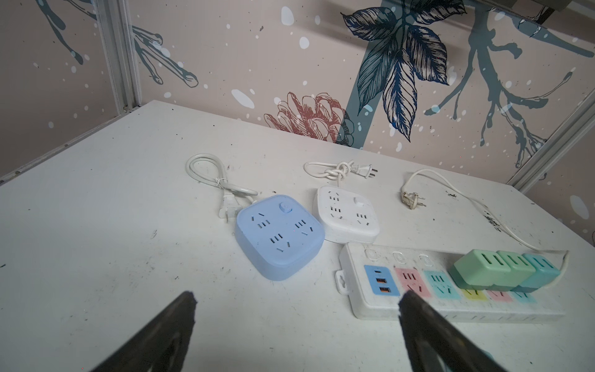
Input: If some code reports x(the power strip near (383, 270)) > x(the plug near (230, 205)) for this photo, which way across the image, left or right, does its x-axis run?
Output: right
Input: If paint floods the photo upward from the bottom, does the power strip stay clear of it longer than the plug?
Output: no
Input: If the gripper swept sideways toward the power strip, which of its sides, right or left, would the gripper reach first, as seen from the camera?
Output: left
